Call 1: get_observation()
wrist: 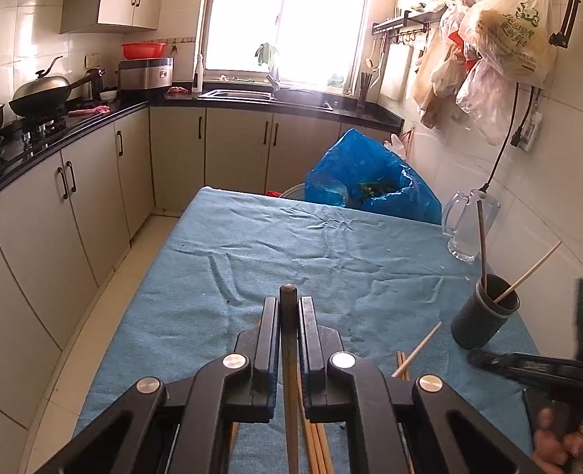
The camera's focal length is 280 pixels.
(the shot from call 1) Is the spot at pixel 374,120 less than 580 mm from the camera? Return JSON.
{"result": false}
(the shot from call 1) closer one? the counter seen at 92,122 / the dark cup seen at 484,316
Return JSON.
{"result": "dark cup"}
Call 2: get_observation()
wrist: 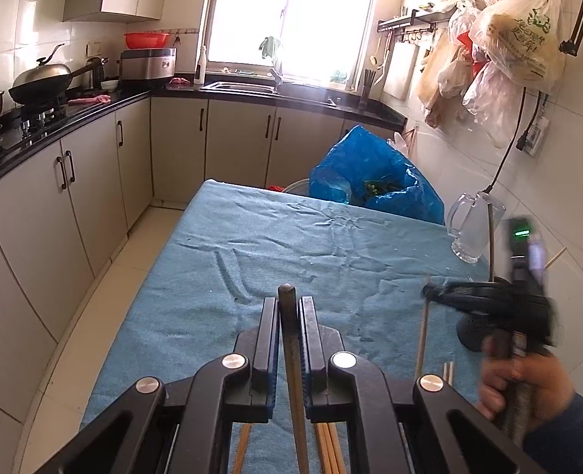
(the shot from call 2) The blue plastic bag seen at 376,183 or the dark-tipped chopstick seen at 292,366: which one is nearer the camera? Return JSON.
{"result": "dark-tipped chopstick"}
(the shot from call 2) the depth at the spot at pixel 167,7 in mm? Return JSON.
{"result_mm": 1352}
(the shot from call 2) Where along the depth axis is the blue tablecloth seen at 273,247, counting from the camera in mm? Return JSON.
{"result_mm": 478}
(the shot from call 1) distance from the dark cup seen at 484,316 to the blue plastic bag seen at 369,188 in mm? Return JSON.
{"result_mm": 672}
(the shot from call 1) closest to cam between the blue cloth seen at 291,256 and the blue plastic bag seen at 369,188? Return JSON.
{"result": "blue cloth"}
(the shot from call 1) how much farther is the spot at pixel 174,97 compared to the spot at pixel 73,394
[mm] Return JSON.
{"result_mm": 671}
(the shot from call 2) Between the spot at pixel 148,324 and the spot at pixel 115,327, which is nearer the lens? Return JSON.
{"result": "spot at pixel 148,324"}
